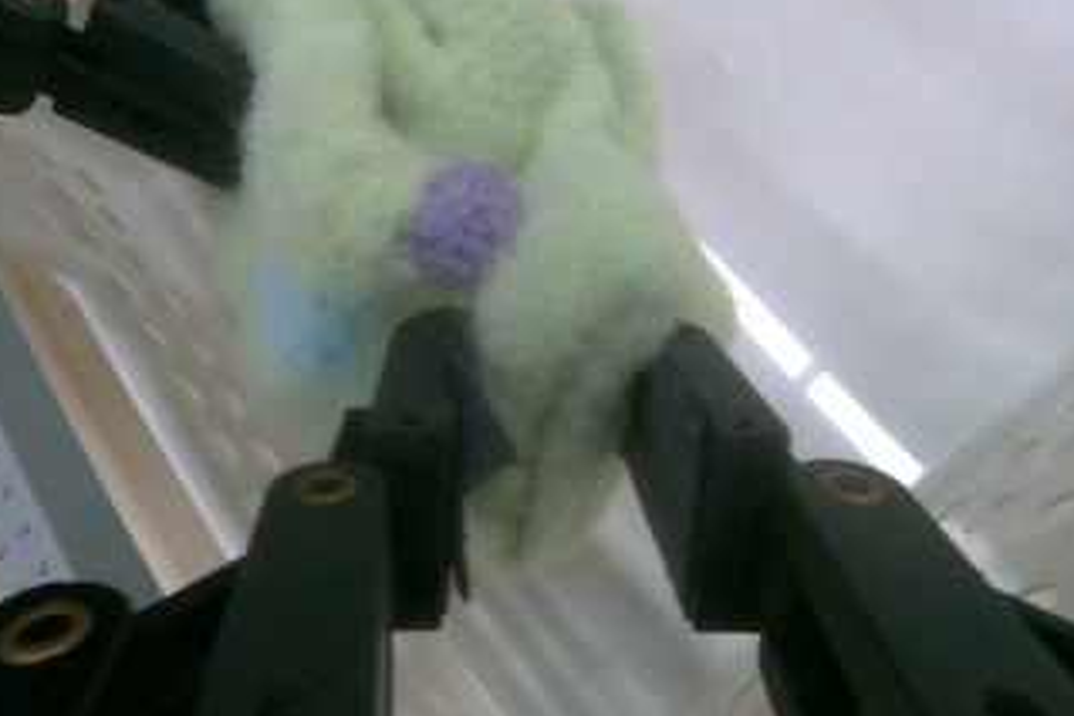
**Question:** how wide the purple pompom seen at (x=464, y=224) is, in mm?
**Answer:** 12

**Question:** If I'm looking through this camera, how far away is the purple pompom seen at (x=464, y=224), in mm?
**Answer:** 85

